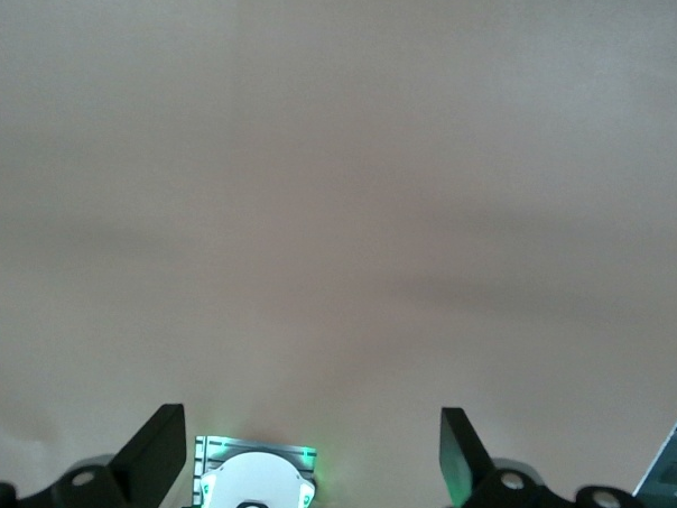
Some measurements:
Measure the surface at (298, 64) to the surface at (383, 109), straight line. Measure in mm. 109mm
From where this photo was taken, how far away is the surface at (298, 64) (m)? 0.490m
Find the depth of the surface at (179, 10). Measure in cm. 46.8cm
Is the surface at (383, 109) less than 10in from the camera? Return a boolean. false
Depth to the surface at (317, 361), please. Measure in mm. 639mm
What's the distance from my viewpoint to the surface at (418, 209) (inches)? 21.9in
